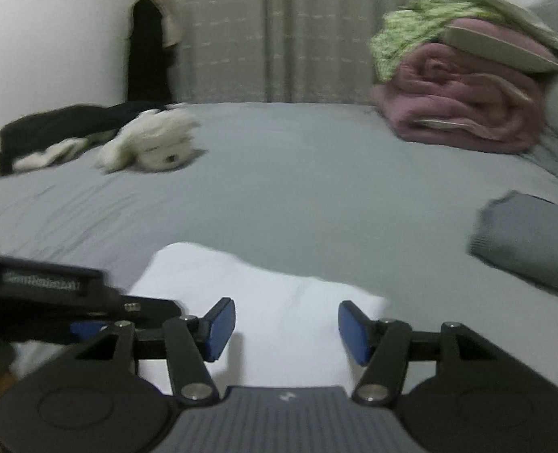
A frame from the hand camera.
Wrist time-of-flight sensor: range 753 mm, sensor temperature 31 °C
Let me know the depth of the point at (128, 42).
191.6cm

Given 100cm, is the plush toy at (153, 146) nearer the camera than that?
yep

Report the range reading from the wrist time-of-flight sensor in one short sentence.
The wrist time-of-flight sensor reads a range of 753 mm.

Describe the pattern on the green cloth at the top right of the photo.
The green cloth has a mottled pattern of lighter and darker patches.

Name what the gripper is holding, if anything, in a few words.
Nothing is being held

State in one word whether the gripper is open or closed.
Open

